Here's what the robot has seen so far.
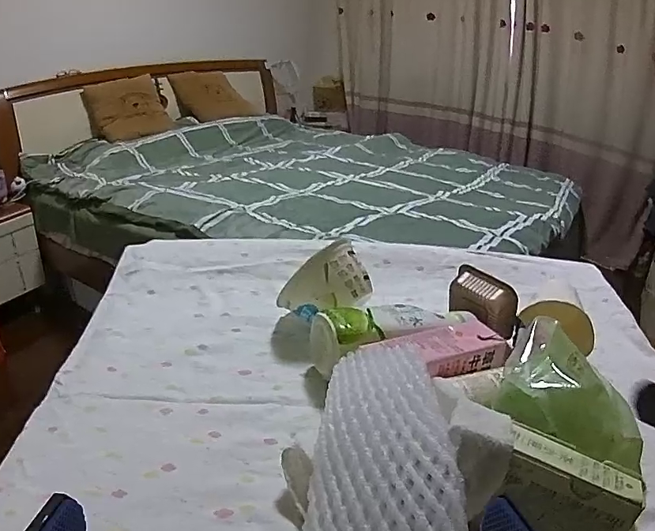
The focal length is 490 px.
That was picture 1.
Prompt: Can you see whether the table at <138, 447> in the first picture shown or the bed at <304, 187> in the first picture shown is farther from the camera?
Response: The bed.

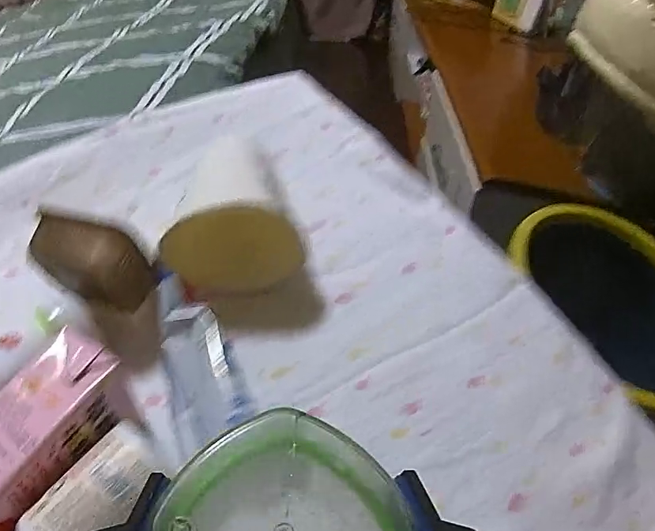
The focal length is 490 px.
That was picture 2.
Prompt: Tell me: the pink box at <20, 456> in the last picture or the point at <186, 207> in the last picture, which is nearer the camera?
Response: The pink box at <20, 456> in the last picture.

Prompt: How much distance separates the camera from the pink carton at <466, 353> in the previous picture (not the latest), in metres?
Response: 0.36 meters.

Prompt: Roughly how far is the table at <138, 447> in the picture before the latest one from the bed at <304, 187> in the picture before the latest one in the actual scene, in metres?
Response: 1.45 meters.

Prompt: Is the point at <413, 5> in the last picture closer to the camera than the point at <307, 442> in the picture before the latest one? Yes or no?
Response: No.

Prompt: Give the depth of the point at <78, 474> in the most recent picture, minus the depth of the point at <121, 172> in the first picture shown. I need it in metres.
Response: -1.73 meters.

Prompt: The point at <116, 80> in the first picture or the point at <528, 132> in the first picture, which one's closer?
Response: The point at <116, 80> in the first picture.

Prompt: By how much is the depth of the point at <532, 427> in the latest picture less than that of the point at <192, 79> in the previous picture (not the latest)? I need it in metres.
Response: 2.45 meters.

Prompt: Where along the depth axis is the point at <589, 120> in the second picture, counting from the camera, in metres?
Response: 0.77 meters.

